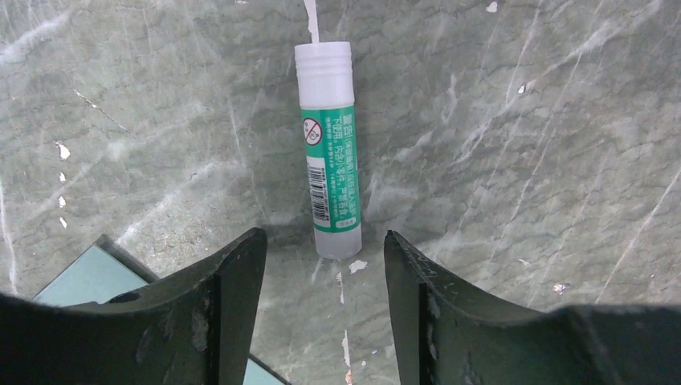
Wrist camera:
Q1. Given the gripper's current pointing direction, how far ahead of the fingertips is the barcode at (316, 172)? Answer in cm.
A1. 0.8 centimeters forward.

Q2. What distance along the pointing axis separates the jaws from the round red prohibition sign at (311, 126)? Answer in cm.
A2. Roughly 1.7 centimeters ahead of the tips.

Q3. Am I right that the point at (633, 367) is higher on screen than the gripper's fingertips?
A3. No.

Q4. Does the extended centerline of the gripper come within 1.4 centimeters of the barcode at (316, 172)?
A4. No

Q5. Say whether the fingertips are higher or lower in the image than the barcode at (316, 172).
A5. The fingertips are lower in the image.

